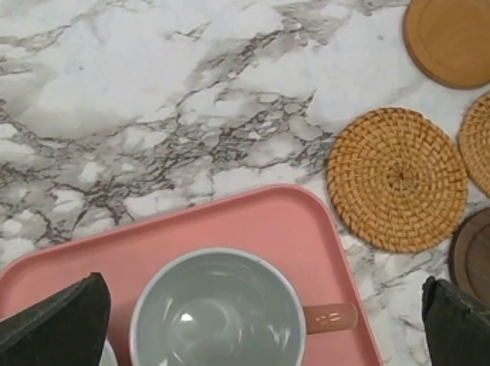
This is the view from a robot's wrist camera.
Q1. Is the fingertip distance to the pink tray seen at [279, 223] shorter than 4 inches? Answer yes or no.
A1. no

